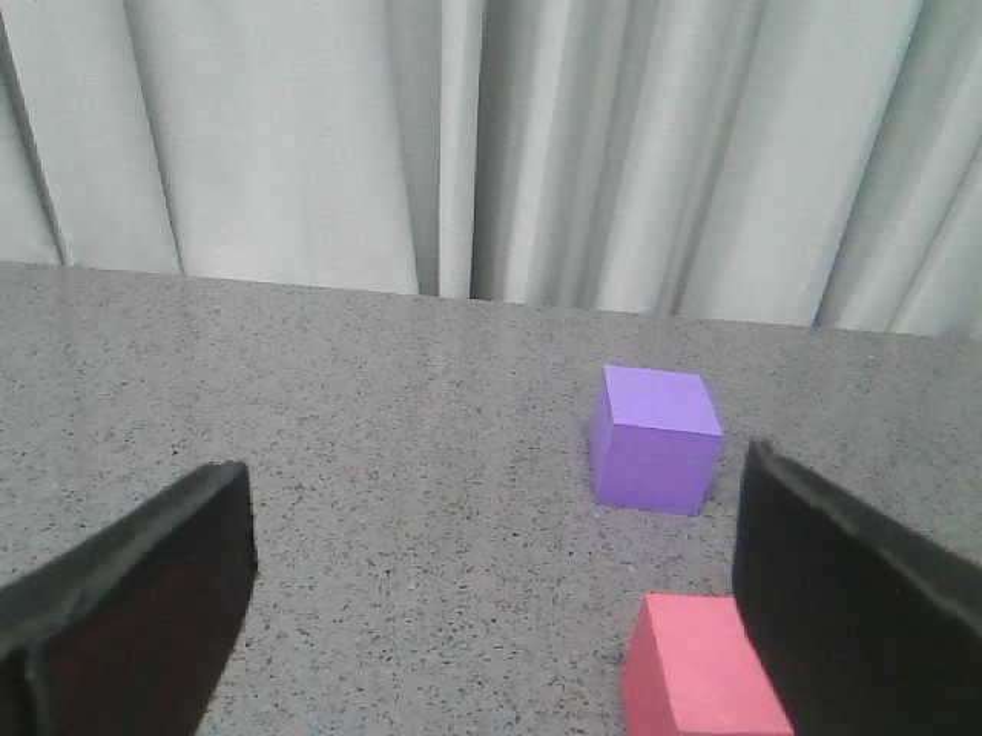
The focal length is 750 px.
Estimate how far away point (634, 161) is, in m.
0.611
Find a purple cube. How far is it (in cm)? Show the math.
Location: (655, 436)
Edge pixels: (648, 509), (664, 371)
Apparent size = sqrt((664 - 648)^2 + (509 - 371)^2) = 139 px
Real size: about 8.4 cm
Depth = focal length * real size / apparent size = 750 * 8.4 / 139 = 45.3 cm
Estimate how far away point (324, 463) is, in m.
0.451
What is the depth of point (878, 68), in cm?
56.1
